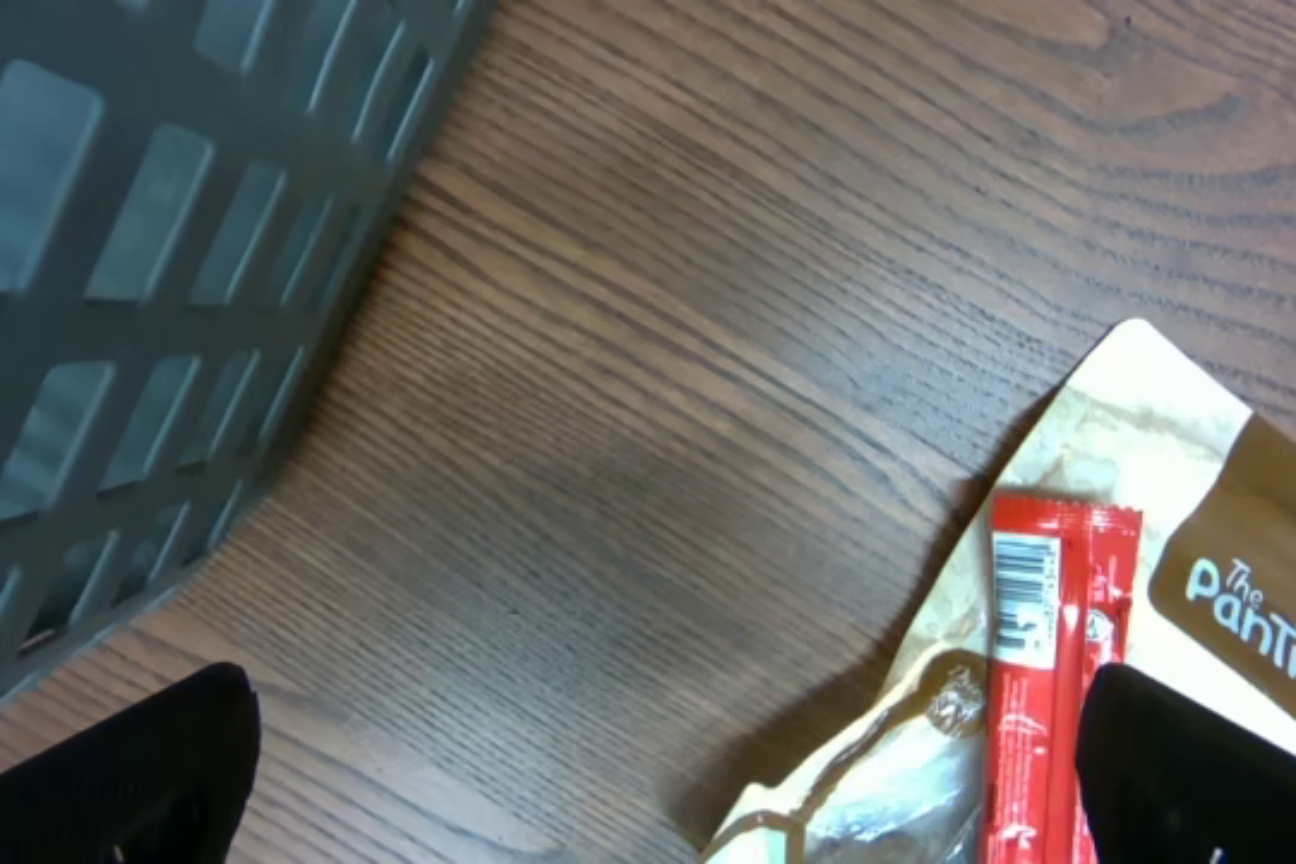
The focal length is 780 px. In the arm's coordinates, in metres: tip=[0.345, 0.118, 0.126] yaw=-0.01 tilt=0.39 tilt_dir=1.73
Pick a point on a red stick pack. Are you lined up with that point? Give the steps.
Red stick pack: pixel (1066, 541)
Where the gripper would land: (684, 519)
Error right in the picture ≈ 0.096 m
Error up in the picture ≈ 0.002 m
Picture right, in the arm's axes = (cos(yaw), sin(yaw)) = (cos(-0.01), sin(-0.01)) = (1.000, -0.010)
Picture up, in the arm's axes = (-sin(yaw), cos(yaw)) = (0.010, 1.000)
Move = error right × picture right + error up × picture up = 0.096 × (1.000, -0.010) + 0.002 × (0.010, 1.000) = (0.096, 0.001) m
Goal = tip + move = (0.345, 0.118) + (0.096, 0.001) = (0.441, 0.119) m
Distance to move = √(0.096² + 0.001²) = 0.096 m
Lined up (within 0.02 m)? 0.096 ≥ 0.02, so no
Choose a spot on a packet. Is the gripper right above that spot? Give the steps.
Packet: pixel (1273, 620)
Where the gripper would land: (684, 519)
Error right in the picture ≈ 0.151 m
Error up in the picture ≈ -0.018 m
Picture right, in the arm's axes = (cos(yaw), sin(yaw)) = (cos(-0.01), sin(-0.01)) = (1.000, -0.010)
Picture up, in the arm's axes = (-sin(yaw), cos(yaw)) = (0.010, 1.000)
Move = error right × picture right + error up × picture up = 0.151 × (1.000, -0.010) + (-0.018) × (0.010, 1.000) = (0.151, -0.020) m
Goal = tip + move = (0.345, 0.118) + (0.151, -0.020) = (0.496, 0.098) m
Distance to move = √(0.151² + (-0.020)²) = 0.152 m
Lined up (within 0.02 m)? 0.152 ≥ 0.02, so no
